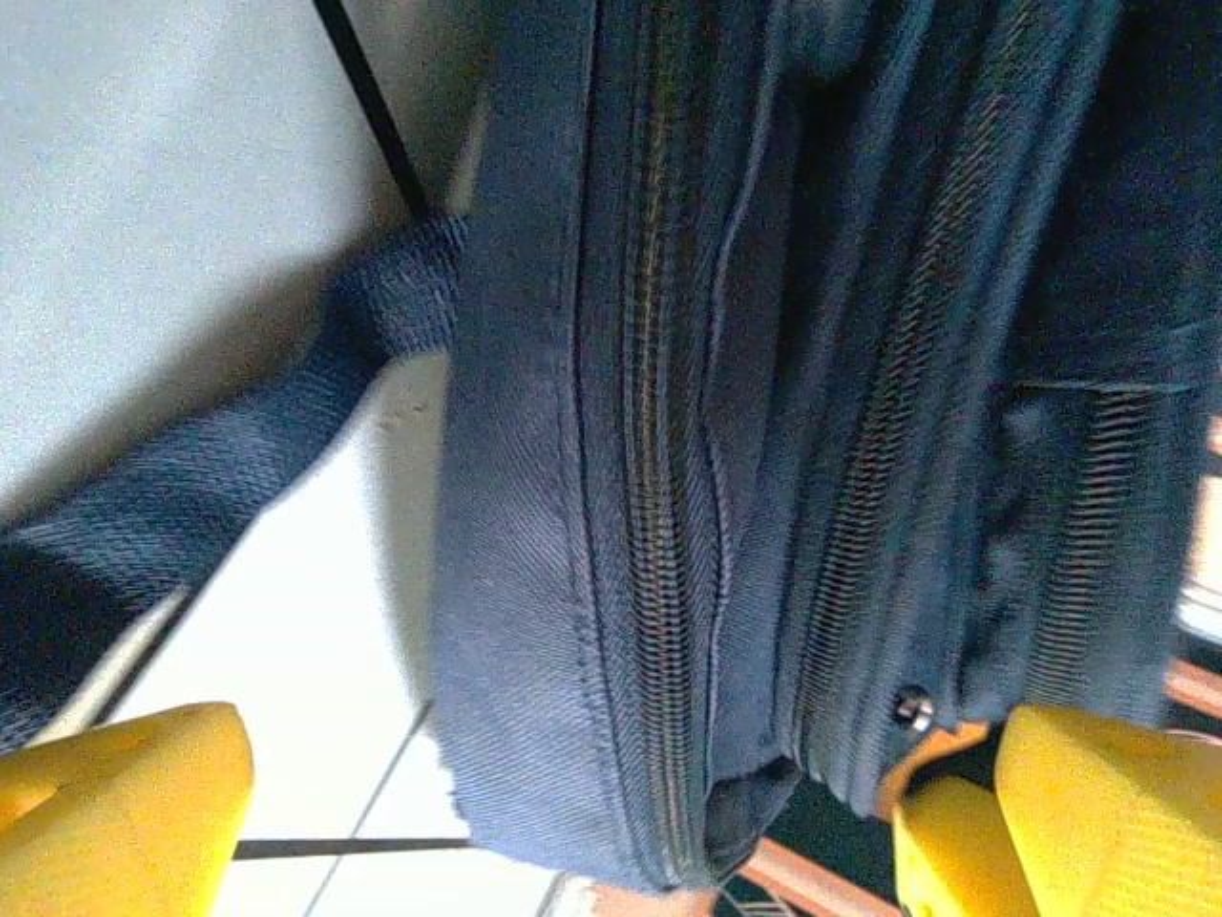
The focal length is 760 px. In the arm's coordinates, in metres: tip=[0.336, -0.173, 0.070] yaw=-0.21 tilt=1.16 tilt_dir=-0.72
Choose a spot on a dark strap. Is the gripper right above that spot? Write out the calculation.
Dark strap: at (251, 440)
Where the gripper would land: (257, 554)
Error right in the image: about 0.007 m
Error up in the image: about 0.018 m
Image right, in the arm's axes = (cos(yaw), sin(yaw)) = (cos(-0.21), sin(-0.21)) = (0.978, -0.208)
Image up, in the arm's axes = (-sin(yaw), cos(yaw)) = (0.208, 0.978)
Move = error right * image right + error up * image up = 0.007 * (0.978, -0.208) + 0.018 * (0.208, 0.978) = (0.011, 0.016) m
Target = tip + move = (0.336, -0.173) + (0.011, 0.016) = (0.347, -0.157) m
Length of the move = sqrt(0.011^2 + 0.016^2) = 0.019 m
Lined up (within 0.02 m)? 0.019 < 0.02, so yes
